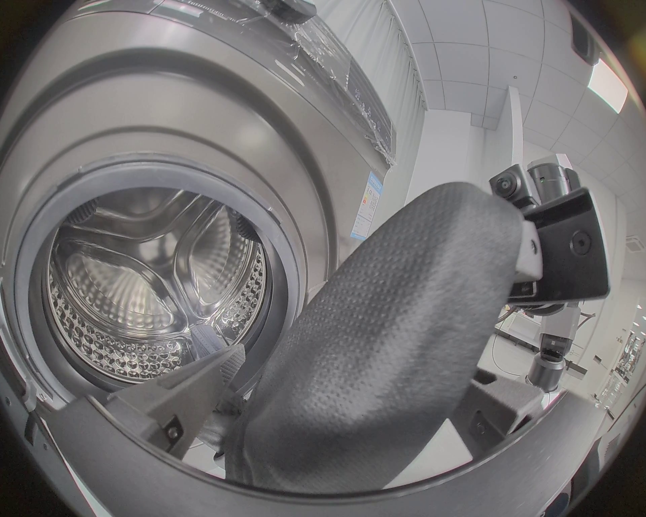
Going by depth from the camera, is the surface at column 347, row 217 the nearer one relative to the surface at column 186, row 219? (yes/no) Answer: Yes.
Need to know the nearer one: the surface at column 331, row 112 or the surface at column 410, row 174. Reply in plain English. Answer: The surface at column 331, row 112 is in front.
How far into the scene is the surface at column 322, row 140, counting from the camera, in mm? Reply in plain English. Answer: It's 165 millimeters away.
Let me know the depth of the surface at column 440, row 123. Answer in mm. Reply in plain English. Answer: It's roughly 1979 millimeters from the lens.
Checking: how far is the surface at column 209, row 232 from my camera right now, in mm? Reply in plain English. Answer: The depth is 381 millimeters.
How much is the distance from the surface at column 331, row 112 to the surface at column 322, row 140, in mm? Reply in plain English. Answer: They're about 35 millimeters apart.
Quick check: how far is the surface at column 410, row 174 from the surface at column 440, row 123, in mm? Reply in plain English. Answer: 1169 millimeters
how far is the surface at column 209, row 232 from the surface at column 347, row 217 in real life
Answer in mm. Reply in plain English. Answer: Straight line: 339 millimeters.
